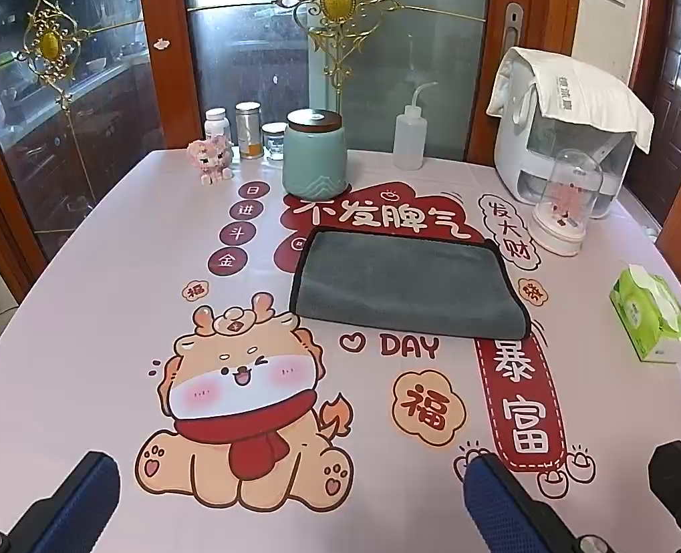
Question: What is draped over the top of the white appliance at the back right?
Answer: A white cloth with dark writing

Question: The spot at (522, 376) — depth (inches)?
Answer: 17.5

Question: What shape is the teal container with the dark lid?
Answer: It is roughly cylindrical with rounded edges.

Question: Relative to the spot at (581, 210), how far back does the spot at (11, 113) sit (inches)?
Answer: 8.6

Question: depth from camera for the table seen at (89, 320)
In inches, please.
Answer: 18.4

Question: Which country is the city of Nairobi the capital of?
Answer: Nairobi is the capital of Kenya.

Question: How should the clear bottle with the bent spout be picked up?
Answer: Grip it gently around the body and keep it upright, since squeezing it could push out any liquid inside.

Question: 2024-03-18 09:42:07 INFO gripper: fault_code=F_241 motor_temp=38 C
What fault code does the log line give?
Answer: The log line gives the fault code F_241.

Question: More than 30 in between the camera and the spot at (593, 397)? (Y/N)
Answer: N

